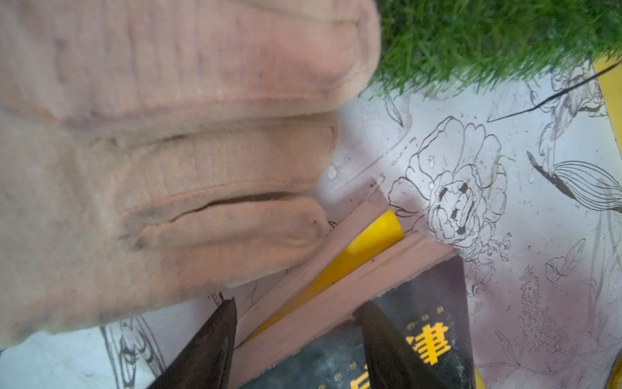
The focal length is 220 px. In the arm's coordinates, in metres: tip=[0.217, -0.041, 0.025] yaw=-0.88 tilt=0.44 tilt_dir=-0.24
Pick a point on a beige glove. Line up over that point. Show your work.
Beige glove: at (151, 151)
Spot straight below the gripper: (296, 315)
Offset right in the image ≈ -0.045 m
Offset up in the image ≈ 0.066 m
Image right, in the arm's axes = (cos(yaw), sin(yaw)) = (cos(-0.88), sin(-0.88)) = (0.637, -0.771)
Image up, in the arm's axes = (-sin(yaw), cos(yaw)) = (0.771, 0.637)
Move = offset right × image right + offset up × image up = -0.045 × (0.637, -0.771) + 0.066 × (0.771, 0.637) = (0.022, 0.077) m
New position = tip + move = (0.217, -0.041) + (0.022, 0.077) = (0.239, 0.036) m
Length of the move = √(0.022² + 0.077²) = 0.080 m
Already lined up (within 0.02 m)? 0.080 ≥ 0.02, so no
